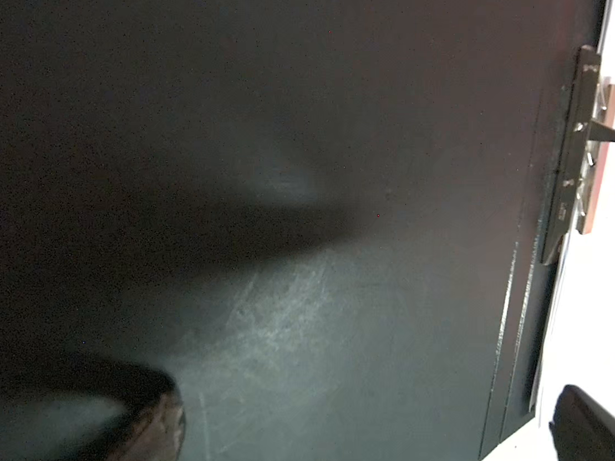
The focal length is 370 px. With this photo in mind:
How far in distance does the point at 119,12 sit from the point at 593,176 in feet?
0.701

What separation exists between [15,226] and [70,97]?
0.94 inches

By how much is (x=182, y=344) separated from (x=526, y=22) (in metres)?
0.148

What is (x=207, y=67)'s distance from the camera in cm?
8.1

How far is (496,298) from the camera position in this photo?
0.535 feet

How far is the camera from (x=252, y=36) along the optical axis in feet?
0.271

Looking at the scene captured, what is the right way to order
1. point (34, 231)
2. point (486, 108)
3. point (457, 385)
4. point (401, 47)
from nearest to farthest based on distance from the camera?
point (34, 231), point (401, 47), point (486, 108), point (457, 385)

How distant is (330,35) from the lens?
0.296 ft

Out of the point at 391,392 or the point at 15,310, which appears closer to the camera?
the point at 15,310

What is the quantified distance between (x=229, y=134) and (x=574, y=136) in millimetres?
162

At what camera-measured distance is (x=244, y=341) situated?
0.108 m

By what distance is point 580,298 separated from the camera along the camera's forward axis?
212mm

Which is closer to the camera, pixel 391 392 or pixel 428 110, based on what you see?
pixel 428 110

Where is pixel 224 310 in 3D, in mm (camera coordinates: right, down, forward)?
(-20, 19, 102)

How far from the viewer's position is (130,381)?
0.312ft

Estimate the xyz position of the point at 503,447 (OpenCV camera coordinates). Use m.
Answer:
(0.117, 0.120, 0.214)

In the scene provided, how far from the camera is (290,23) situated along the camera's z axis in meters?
0.085

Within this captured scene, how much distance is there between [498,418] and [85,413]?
0.643ft

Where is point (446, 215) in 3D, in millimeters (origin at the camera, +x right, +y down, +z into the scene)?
(52, -5, 130)

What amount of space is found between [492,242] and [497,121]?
49 mm

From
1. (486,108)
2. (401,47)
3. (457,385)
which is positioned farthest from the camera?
(457,385)

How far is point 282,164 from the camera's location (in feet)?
0.314

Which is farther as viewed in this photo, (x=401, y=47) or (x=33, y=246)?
(x=401, y=47)
